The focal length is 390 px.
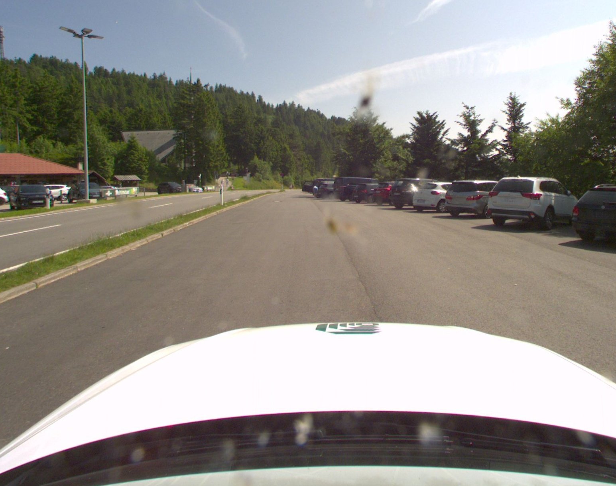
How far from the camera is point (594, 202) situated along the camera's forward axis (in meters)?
8.66

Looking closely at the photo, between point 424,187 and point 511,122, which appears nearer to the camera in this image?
point 424,187

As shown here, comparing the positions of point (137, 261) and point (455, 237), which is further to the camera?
point (455, 237)

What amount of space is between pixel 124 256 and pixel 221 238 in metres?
2.73

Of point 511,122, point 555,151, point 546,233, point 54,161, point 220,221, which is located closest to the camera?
point 546,233

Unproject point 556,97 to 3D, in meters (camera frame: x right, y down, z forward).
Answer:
(12.52, -7.10, 17.44)

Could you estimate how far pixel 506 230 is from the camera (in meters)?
11.3

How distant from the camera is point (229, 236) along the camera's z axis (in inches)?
419

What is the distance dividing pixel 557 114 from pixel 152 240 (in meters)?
19.2

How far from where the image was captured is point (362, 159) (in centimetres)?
3887

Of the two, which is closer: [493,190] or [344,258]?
[344,258]

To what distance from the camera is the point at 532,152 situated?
63.1 feet

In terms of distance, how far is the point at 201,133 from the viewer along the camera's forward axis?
7521 centimetres

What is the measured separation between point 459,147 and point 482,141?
2983 millimetres

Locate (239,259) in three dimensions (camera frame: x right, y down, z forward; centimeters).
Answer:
(-128, 26, 776)

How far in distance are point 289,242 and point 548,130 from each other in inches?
630

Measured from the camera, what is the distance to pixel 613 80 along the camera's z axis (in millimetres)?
13139

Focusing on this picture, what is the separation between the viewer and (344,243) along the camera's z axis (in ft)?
30.2

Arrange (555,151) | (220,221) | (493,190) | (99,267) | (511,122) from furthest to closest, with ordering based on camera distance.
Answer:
1. (511,122)
2. (555,151)
3. (220,221)
4. (493,190)
5. (99,267)

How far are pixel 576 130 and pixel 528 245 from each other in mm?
11211

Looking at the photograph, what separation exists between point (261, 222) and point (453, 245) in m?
7.27

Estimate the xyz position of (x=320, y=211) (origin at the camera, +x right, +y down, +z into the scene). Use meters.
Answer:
(0.67, -1.51, 18.27)

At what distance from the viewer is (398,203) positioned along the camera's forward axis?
71.4 ft
